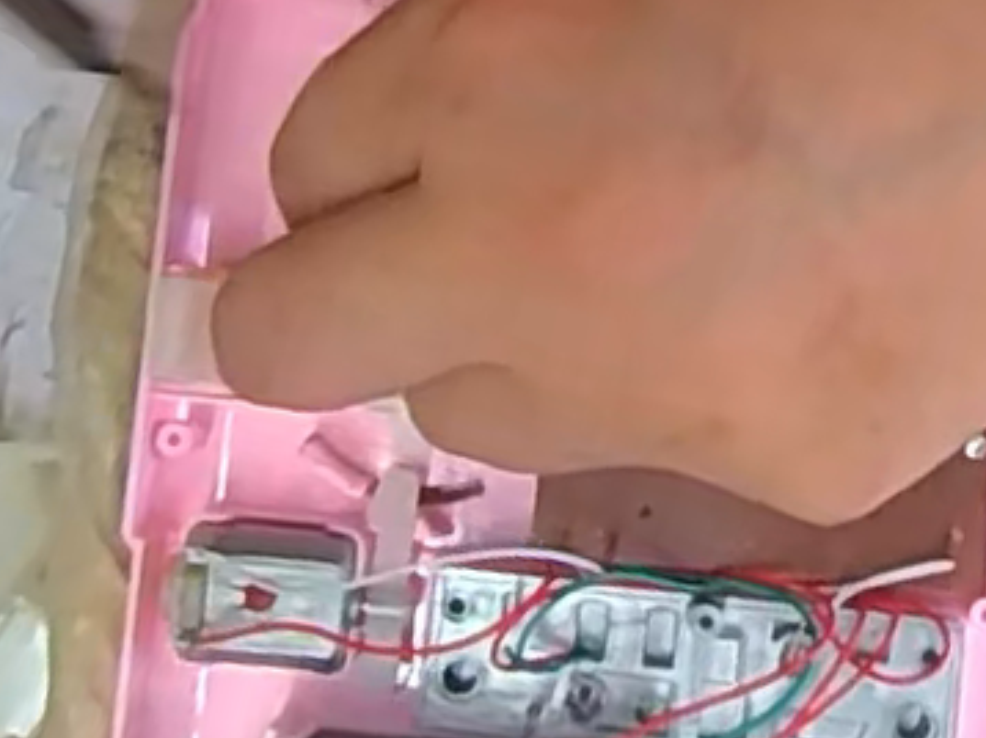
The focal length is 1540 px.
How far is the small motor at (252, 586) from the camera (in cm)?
22.6
